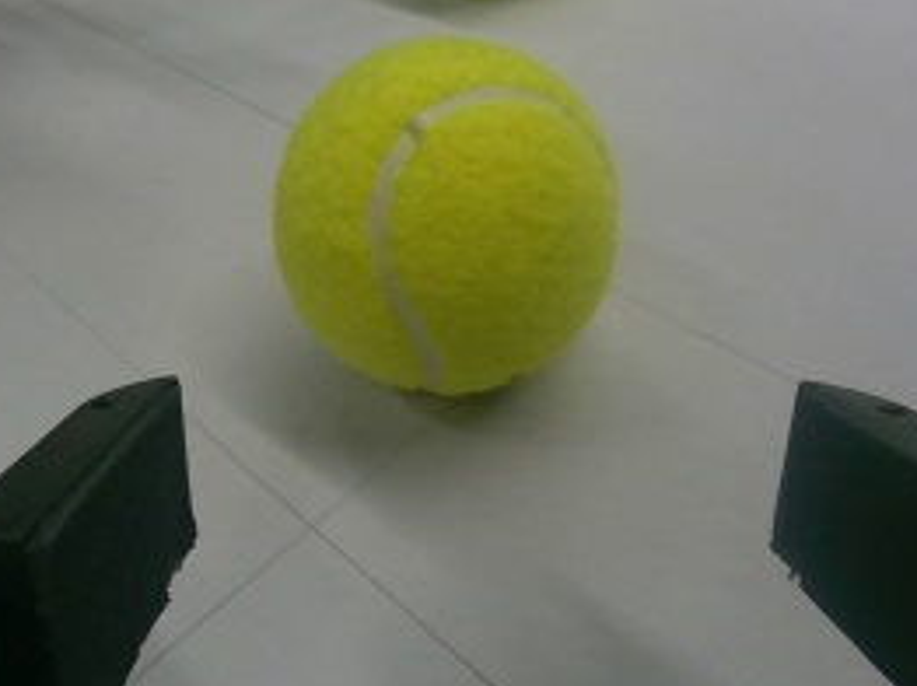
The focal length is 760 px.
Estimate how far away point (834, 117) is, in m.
0.229
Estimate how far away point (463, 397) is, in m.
0.164
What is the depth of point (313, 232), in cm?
12.9
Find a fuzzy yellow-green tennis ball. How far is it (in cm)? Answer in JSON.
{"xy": [446, 201], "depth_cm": 11.9}
